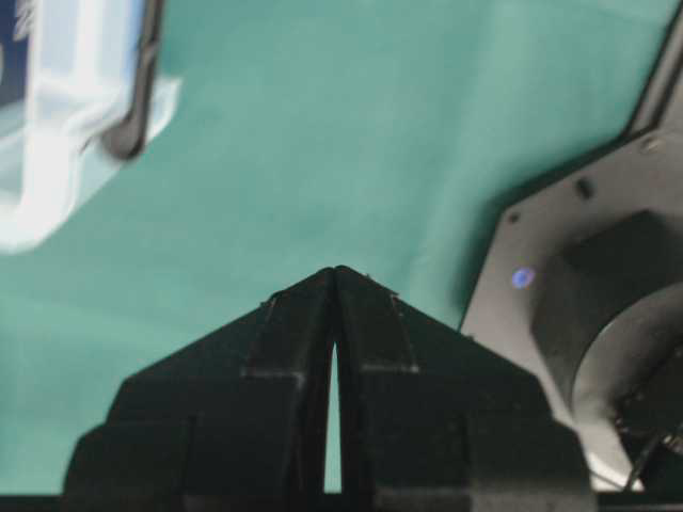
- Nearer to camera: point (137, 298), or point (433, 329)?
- point (433, 329)
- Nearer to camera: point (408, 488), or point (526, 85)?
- point (408, 488)
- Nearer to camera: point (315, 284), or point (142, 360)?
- point (315, 284)
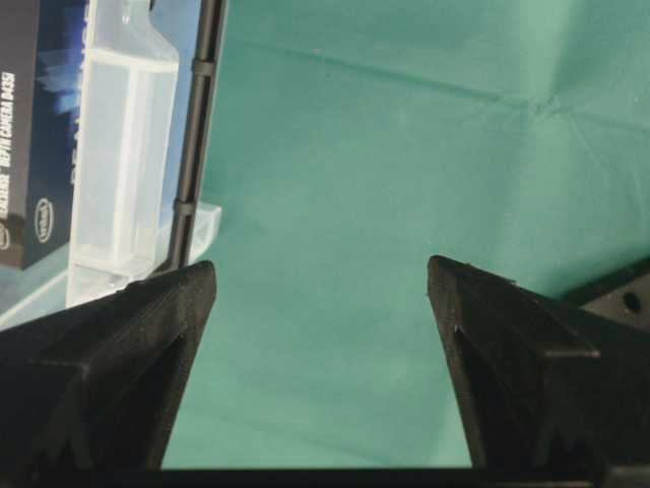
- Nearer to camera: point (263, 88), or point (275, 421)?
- point (263, 88)
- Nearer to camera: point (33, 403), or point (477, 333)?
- point (33, 403)
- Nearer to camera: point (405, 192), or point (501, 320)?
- point (501, 320)
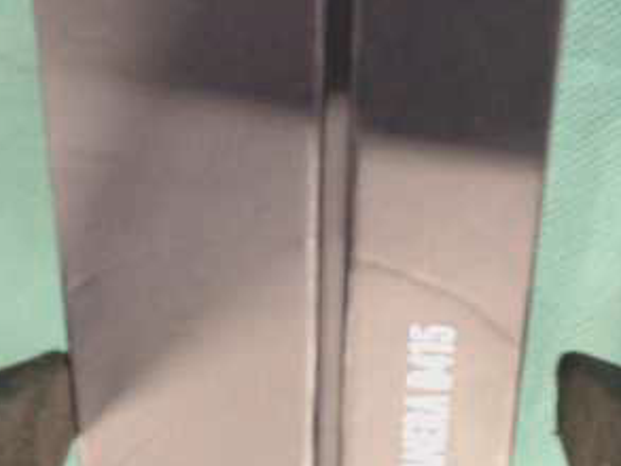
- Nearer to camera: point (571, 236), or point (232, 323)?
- point (232, 323)
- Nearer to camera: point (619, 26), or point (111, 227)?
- point (111, 227)
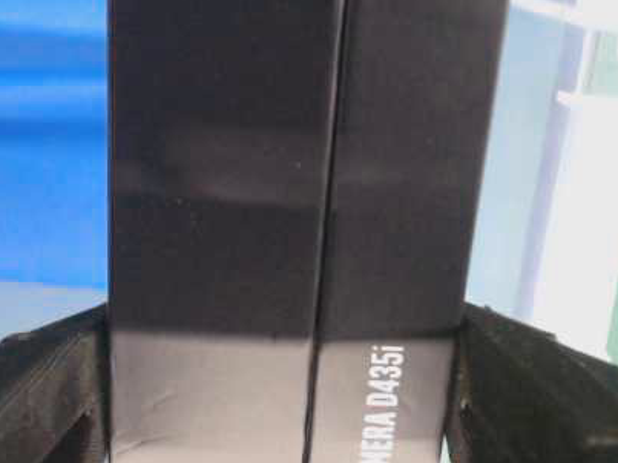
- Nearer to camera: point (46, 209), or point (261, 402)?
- point (261, 402)
